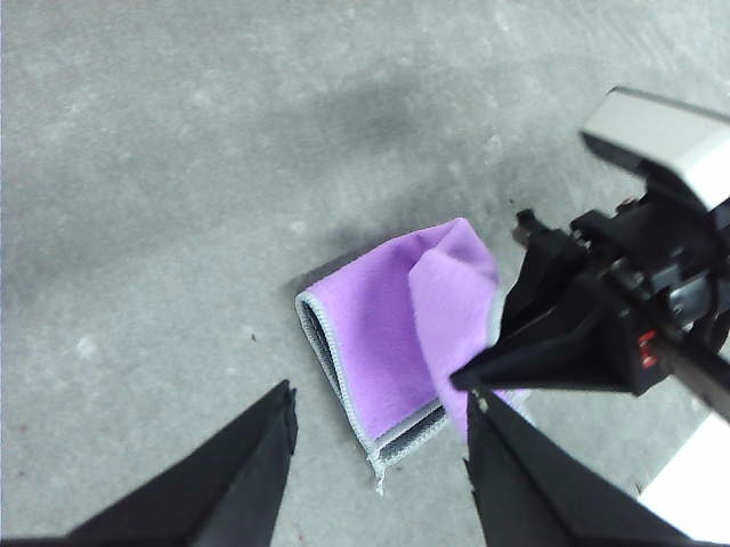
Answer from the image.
What's the z-distance of the point at (329,476) from the camera? Answer: ~30.2 cm
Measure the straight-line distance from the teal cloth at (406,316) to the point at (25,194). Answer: No teal cloth in view, so I can't say.
Find out if the folded cloth at (394,329) is farther than 14 cm from the camera Answer: yes
